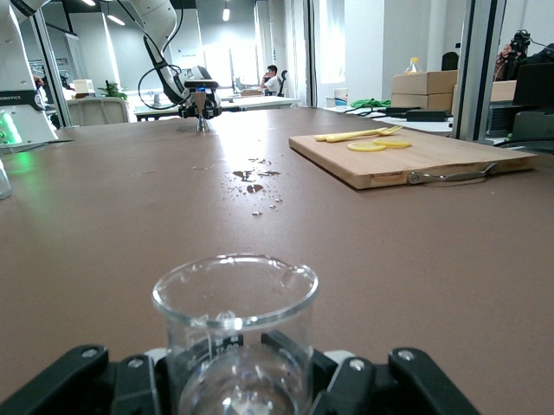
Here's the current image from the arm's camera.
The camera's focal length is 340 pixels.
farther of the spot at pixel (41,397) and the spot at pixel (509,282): The spot at pixel (509,282)
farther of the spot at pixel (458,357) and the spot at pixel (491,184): The spot at pixel (491,184)
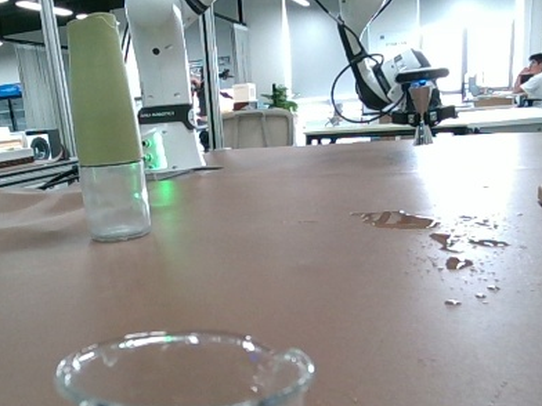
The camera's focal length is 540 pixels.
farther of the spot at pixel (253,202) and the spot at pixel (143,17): The spot at pixel (143,17)
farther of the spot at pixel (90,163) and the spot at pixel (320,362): The spot at pixel (90,163)
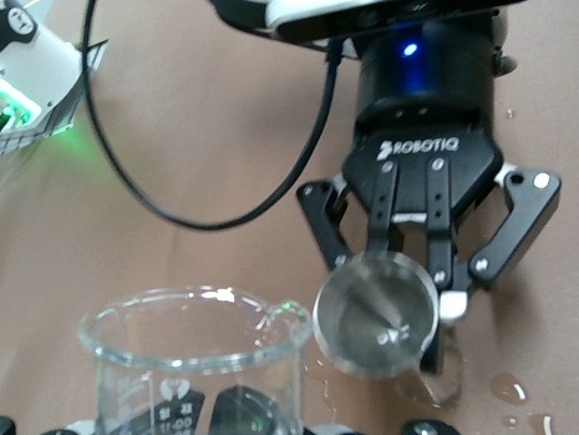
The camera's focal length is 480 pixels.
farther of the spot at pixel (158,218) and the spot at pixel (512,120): The spot at pixel (158,218)
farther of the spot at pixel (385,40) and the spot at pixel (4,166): The spot at pixel (4,166)
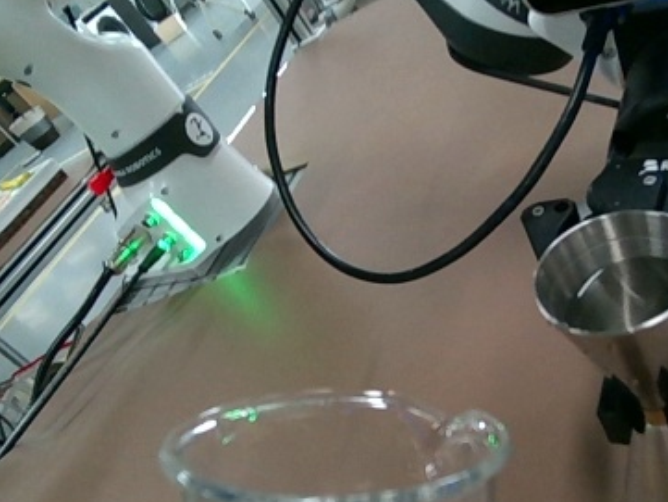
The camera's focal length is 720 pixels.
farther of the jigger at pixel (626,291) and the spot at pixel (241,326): The spot at pixel (241,326)
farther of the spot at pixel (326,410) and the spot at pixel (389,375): The spot at pixel (389,375)
